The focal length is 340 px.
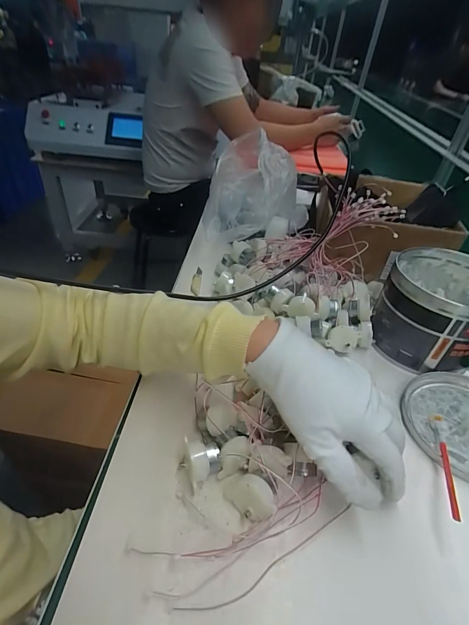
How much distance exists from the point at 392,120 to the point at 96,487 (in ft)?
7.60

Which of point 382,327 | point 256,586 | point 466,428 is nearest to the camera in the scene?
point 256,586

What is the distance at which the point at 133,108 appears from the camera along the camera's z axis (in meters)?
1.64

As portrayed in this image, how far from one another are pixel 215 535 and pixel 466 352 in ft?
1.05

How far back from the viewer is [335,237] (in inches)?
18.72

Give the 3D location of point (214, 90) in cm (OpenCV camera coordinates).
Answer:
(-5.7, -61.7, 98.9)

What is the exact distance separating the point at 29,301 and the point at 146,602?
229 mm

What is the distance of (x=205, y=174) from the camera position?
1.26 metres

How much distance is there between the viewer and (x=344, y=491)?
0.796 ft

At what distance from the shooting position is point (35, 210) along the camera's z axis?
6.525ft

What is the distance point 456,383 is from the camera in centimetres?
39.2

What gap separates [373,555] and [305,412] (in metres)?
0.12

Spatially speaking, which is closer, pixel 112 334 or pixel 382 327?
pixel 112 334

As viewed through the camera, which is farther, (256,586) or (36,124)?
(36,124)

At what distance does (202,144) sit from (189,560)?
124.4 cm

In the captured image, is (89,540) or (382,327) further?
(382,327)

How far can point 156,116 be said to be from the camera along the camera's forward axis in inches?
42.07

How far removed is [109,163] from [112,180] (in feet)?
0.28

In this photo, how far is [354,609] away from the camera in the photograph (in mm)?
219

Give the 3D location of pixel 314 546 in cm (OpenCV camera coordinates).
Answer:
(6.0, 17.6, 24.5)

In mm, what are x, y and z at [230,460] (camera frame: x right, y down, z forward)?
(-3, 126, 279)

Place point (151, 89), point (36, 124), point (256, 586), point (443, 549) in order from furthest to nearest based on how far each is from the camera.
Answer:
point (36, 124), point (151, 89), point (443, 549), point (256, 586)

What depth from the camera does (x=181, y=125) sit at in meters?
1.09
